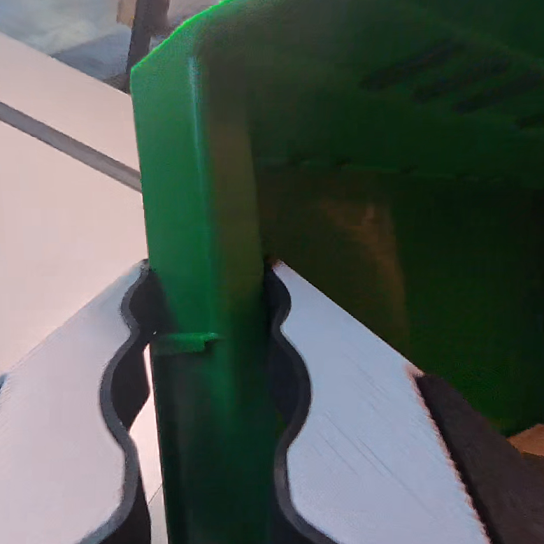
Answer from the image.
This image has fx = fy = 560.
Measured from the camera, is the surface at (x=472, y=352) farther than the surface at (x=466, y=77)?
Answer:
Yes
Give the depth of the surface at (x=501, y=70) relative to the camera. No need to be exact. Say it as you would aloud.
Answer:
Eighteen centimetres
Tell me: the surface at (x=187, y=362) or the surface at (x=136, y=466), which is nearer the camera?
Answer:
The surface at (x=136, y=466)
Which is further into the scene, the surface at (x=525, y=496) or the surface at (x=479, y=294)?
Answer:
The surface at (x=479, y=294)
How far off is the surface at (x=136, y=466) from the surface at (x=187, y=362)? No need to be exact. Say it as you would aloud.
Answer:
Five centimetres
